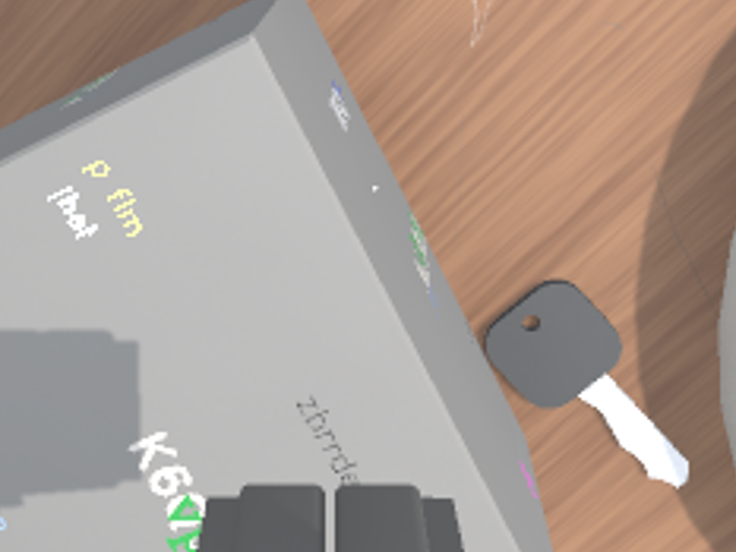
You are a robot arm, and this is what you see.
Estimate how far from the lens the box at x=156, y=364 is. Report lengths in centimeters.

19.5cm

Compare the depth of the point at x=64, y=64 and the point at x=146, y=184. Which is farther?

the point at x=64, y=64

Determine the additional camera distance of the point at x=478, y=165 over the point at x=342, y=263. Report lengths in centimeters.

8.6cm

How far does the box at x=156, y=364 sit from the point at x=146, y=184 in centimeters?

2.9cm

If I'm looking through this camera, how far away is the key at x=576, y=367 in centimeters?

28.7cm

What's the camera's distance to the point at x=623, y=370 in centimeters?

29.0cm

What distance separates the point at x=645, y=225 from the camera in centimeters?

27.9cm

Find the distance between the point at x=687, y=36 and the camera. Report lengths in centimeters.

26.6cm

